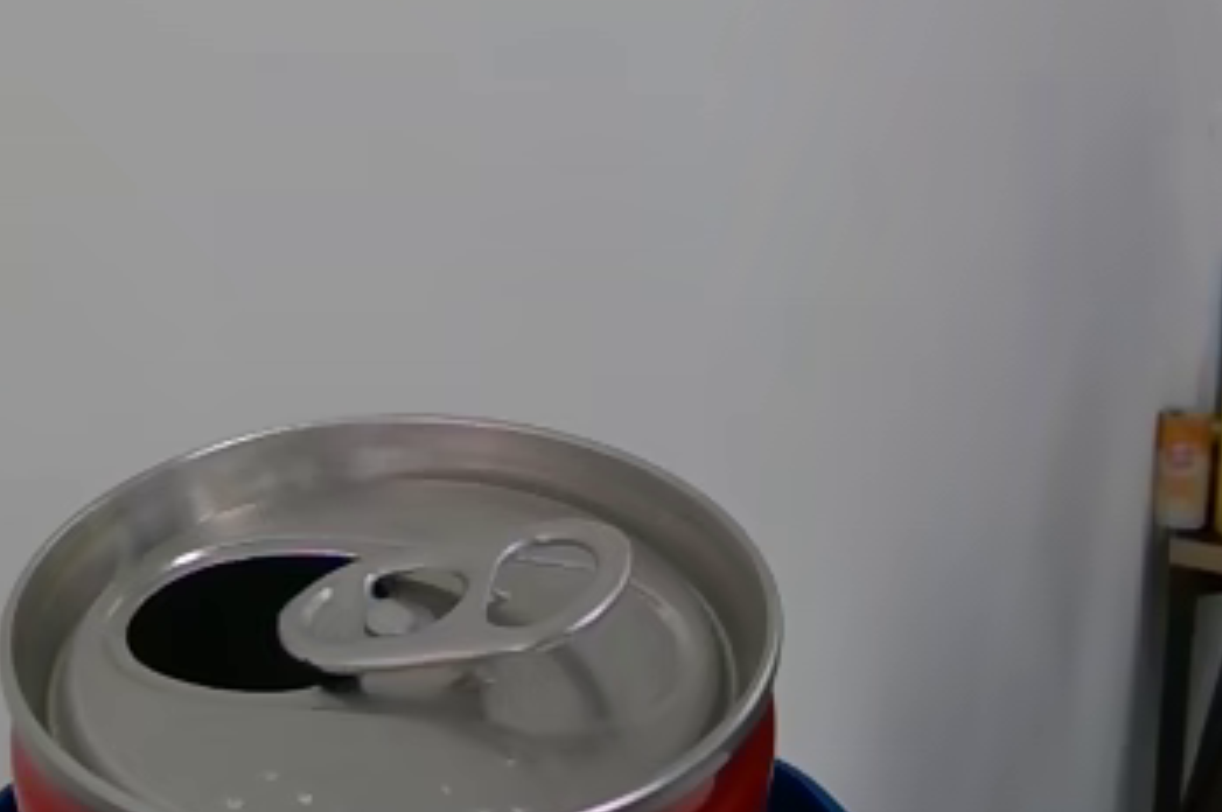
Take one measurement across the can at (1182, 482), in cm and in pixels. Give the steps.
Actual size: about 13.4 cm
Edge pixels: (1181, 530), (1186, 411)
Apparent size = sqrt((1186 - 1181)^2 + (530 - 411)^2) = 119 px
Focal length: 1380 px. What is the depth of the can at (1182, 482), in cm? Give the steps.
Distance from the camera = focal length * actual size / apparent size = 1380 * 13.4 / 119 = 155.4 cm
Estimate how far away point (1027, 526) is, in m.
0.975
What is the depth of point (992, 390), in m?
0.856
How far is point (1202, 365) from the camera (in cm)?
180.0
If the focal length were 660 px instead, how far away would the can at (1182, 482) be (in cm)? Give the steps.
Distance from the camera = focal length * actual size / apparent size = 660 * 13.4 / 119 = 74.3 cm
